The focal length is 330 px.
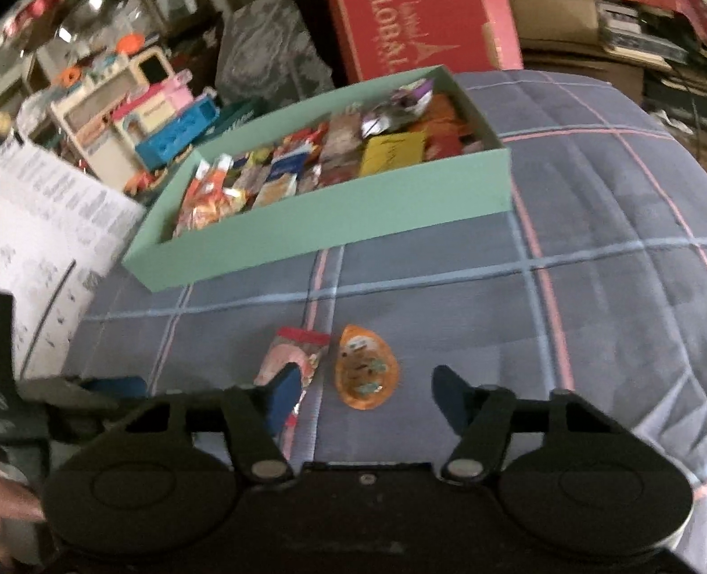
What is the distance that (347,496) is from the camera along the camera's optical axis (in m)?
0.049

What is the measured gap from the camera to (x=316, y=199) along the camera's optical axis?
0.785ft

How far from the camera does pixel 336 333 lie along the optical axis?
8.87 inches

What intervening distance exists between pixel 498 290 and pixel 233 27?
4.424ft

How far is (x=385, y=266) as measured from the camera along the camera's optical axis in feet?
0.810

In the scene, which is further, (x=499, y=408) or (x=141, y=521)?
(x=499, y=408)

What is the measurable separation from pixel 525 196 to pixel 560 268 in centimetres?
7.9

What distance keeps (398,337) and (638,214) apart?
8.61 inches

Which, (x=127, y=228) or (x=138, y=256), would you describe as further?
(x=127, y=228)

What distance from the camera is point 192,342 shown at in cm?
26.7

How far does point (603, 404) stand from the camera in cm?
13.4

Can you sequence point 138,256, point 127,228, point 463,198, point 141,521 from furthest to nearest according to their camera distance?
point 127,228 > point 138,256 > point 463,198 > point 141,521

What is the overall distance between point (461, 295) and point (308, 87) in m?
0.935

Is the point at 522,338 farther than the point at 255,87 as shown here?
No

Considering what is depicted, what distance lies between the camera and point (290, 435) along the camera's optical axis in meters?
0.189

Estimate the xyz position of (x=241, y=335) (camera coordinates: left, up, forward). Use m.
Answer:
(0.089, -0.038, 0.253)

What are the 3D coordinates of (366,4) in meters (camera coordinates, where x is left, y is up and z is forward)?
(-0.018, 0.538, 0.463)

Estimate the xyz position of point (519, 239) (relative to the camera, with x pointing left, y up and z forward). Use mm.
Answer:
(-120, 35, 219)

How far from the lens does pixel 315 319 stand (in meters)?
0.239

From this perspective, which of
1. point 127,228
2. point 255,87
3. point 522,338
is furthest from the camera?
point 255,87

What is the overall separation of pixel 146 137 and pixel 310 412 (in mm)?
956

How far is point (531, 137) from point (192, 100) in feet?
3.372

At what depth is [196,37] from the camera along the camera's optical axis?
3.212 ft
